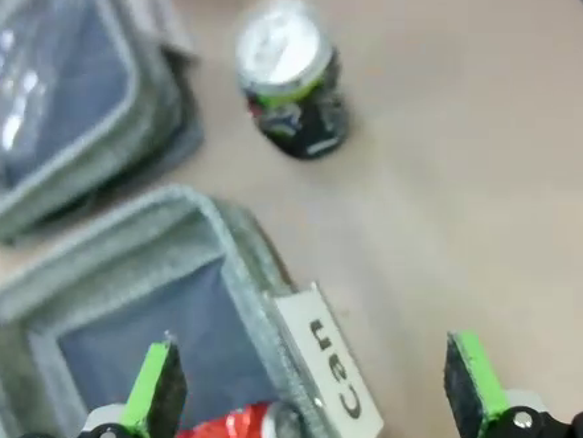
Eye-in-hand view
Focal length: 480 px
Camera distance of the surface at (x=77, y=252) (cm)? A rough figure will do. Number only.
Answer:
29
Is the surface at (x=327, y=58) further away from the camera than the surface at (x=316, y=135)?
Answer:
No
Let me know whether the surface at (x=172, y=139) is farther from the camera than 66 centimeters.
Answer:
No
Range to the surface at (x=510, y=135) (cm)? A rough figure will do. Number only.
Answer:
33
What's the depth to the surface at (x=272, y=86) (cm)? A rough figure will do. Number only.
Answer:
24
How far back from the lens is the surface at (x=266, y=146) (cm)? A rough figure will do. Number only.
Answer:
37
